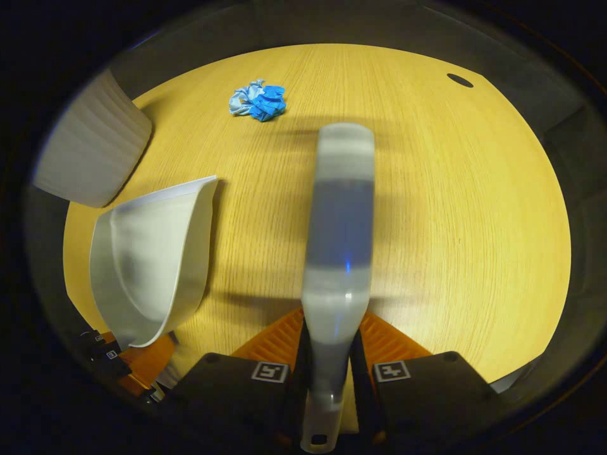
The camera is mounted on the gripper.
which is nearer, the spot at pixel (x=426, y=344) or the spot at pixel (x=486, y=145) spot at pixel (x=426, y=344)
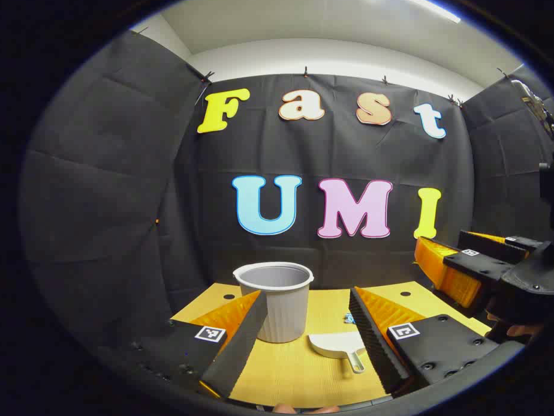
which is nearer, the spot at pixel (x=148, y=265) or the garbage bin seen at (x=279, y=300) garbage bin seen at (x=279, y=300)
